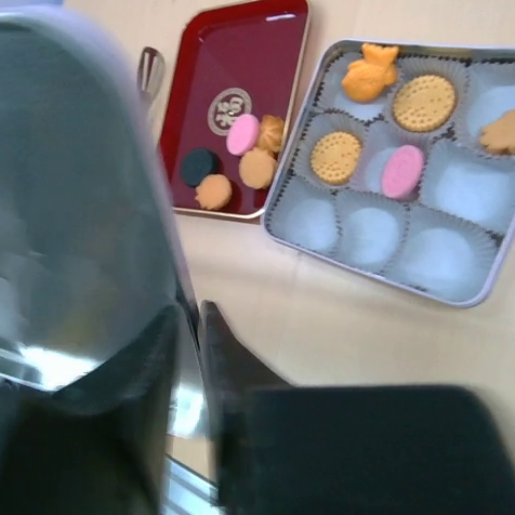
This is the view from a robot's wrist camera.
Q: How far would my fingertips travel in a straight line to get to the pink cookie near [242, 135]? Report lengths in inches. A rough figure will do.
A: 13 inches
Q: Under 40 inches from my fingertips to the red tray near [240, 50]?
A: yes
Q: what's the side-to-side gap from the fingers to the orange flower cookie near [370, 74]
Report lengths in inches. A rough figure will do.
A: right by 6 inches
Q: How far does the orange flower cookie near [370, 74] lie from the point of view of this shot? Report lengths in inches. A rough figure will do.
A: 14 inches
